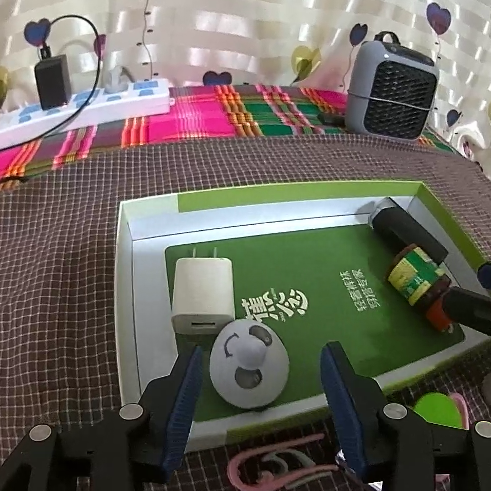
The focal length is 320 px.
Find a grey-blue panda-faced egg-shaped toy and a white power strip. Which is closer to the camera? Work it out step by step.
Grey-blue panda-faced egg-shaped toy: at (248, 359), depth ≈ 13.8 cm
White power strip: at (142, 98), depth ≈ 32.1 cm
Depths: 13.8 < 32.1
Closer to the camera: grey-blue panda-faced egg-shaped toy
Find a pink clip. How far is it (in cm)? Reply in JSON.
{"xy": [267, 484], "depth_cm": 11.1}
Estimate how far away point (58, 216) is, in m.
0.211
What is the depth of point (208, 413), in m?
0.139
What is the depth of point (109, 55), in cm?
33.4
